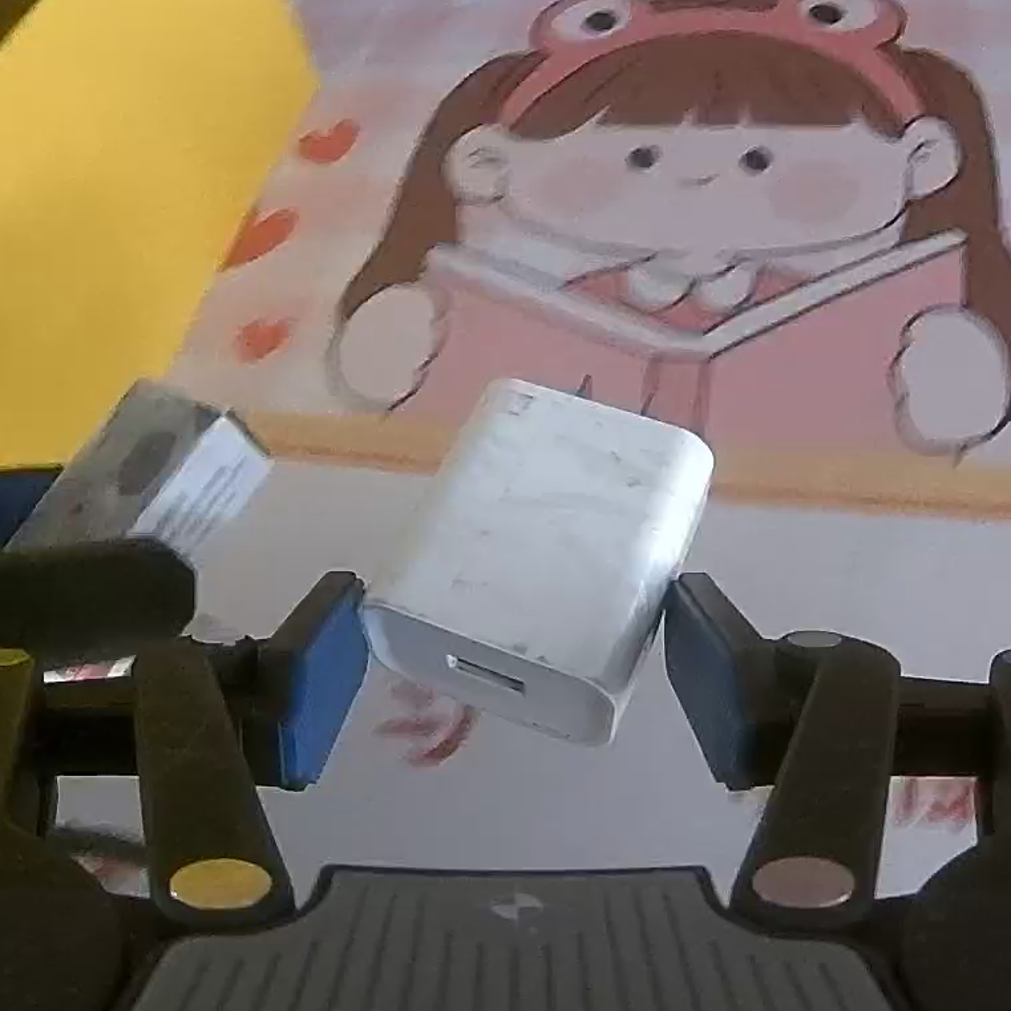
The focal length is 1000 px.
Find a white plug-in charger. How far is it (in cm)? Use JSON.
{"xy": [517, 599], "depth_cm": 13.4}
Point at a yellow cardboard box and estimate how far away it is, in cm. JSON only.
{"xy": [112, 41], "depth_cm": 26.7}
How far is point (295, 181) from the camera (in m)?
0.352
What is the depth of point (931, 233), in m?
0.276
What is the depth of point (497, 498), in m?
0.145
